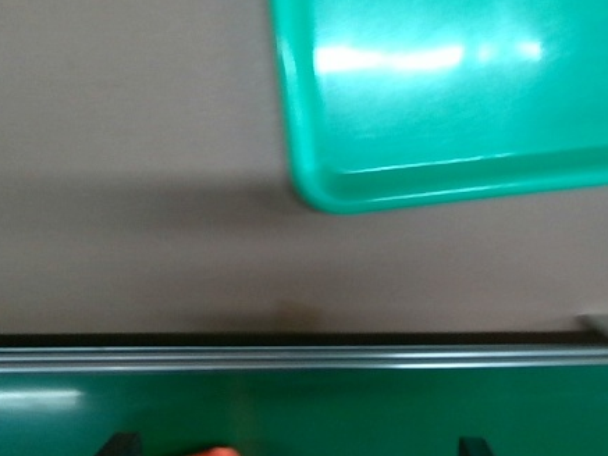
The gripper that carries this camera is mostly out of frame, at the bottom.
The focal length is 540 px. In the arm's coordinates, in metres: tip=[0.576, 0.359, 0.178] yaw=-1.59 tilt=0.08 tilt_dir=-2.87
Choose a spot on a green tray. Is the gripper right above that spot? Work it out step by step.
Green tray: at (465, 59)
Spot straight below the gripper: (313, 293)
Error right in the image ~ 0.091 m
Error up in the image ~ 0.141 m
Image right, in the arm's axes = (cos(yaw), sin(yaw)) = (cos(-1.59), sin(-1.59)) = (-0.019, -1.000)
Image up, in the arm's axes = (-sin(yaw), cos(yaw)) = (1.000, -0.019)
Move = error right * image right + error up * image up = 0.091 * (-0.019, -1.000) + 0.141 * (1.000, -0.019) = (0.139, -0.094) m
Goal = tip + move = (0.576, 0.359) + (0.139, -0.094) = (0.715, 0.265) m
Length of the move = sqrt(0.139**2 + (-0.094)**2) = 0.168 m
Lined up (within 0.02 m)? 0.168 >= 0.02, so no
